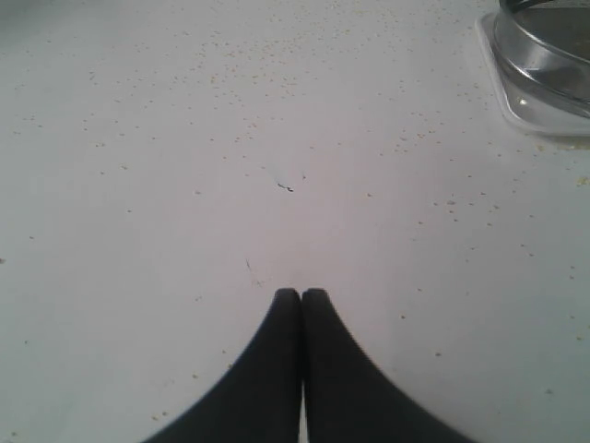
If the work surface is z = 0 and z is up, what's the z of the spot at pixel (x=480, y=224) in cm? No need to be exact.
approximately 0 cm

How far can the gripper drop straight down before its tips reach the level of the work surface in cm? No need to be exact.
approximately 12 cm

